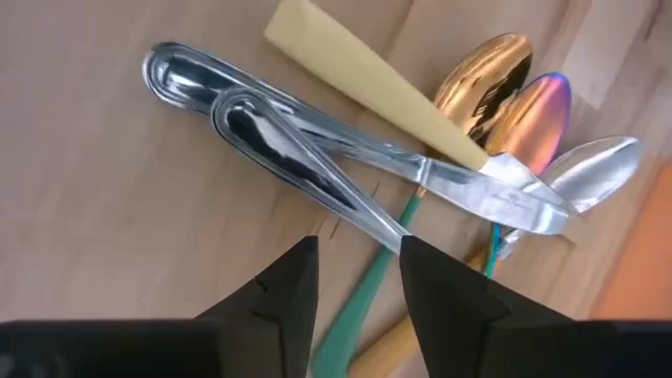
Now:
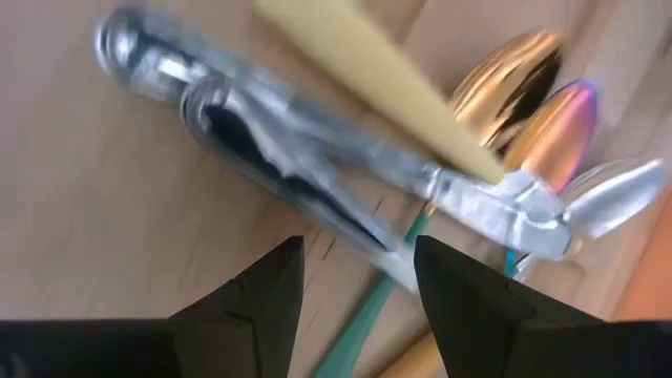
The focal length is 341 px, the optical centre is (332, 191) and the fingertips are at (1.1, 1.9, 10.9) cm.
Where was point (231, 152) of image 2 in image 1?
[251, 150]
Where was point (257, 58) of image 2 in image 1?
[268, 72]
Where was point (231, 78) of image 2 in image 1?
[249, 90]
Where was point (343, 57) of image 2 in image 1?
[339, 68]
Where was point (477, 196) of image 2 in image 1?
[461, 180]
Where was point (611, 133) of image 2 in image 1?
[595, 115]
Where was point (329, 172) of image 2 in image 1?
[333, 164]
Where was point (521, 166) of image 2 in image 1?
[500, 152]
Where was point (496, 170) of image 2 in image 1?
[477, 157]
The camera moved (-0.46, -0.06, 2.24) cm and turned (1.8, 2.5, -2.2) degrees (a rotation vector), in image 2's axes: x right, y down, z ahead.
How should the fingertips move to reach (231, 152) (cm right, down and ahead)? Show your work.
Match in image 1: (251, 150)
Lens distortion: small
With the camera's turn undone = (251, 150) rotated by (-1.8, -2.5, 2.2) degrees = (237, 157)
Parallax in x = 237 - 231 = 6 px, too small to triangulate
Estimated depth ~ 9.5 cm
Right of the camera = (x - centre x) * depth / focal length = (231 - 332) * 9.5 / 341 = -2.8 cm
Down from the camera = (y - centre y) * depth / focal length = (152 - 191) * 9.5 / 341 = -1.1 cm
From the fingertips = (right, down, depth) - fingertips = (-2.8, -1.1, 9.5) - (1.1, 1.9, 10.9) = (-3.9, -3.0, -1.4) cm
Would closing now pinch that exact spot? no
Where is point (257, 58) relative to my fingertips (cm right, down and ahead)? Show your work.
Match in image 1: (268, 72)
Lens distortion: small
With the camera's turn undone = (268, 72) rotated by (-1.8, -2.5, 2.2) degrees = (258, 80)
Parallax in y = 80 - 58 = 22 px
Pixels from centre = 80 - 191 = -111 px
Depth = (focal length * move down - pixels from centre * move ahead) / parallax = (341 * (-0.06) - (-111) * 2.24) / 22 = (-20.46 - (-248.64)) / 22 = 228.18 / 22 = 10.4 cm
Right of the camera = (x - centre x) * depth / focal length = (257 - 332) * 10.4 / 341 = -2.3 cm
Down from the camera = (y - centre y) * depth / focal length = (58 - 191) * 10.4 / 341 = -4.1 cm
From the fingertips = (right, down, depth) - fingertips = (-2.3, -4.1, 10.4) - (1.1, 1.9, 10.9) = (-3.4, -6.0, -0.5) cm
Would closing now pinch that exact spot? no
